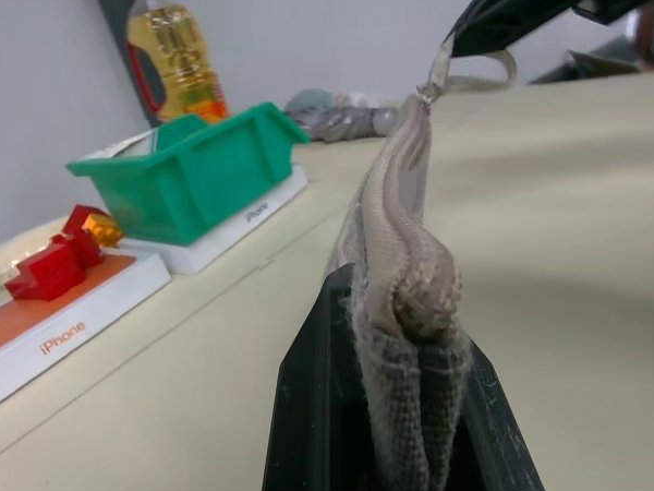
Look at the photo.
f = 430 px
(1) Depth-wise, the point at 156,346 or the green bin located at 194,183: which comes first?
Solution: point at 156,346
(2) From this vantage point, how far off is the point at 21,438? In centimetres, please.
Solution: 22.6
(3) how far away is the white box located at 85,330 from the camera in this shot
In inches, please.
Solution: 11.7
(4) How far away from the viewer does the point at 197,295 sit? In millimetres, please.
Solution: 319
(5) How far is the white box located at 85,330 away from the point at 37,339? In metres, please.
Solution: 0.029
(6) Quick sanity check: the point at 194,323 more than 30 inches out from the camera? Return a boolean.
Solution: false
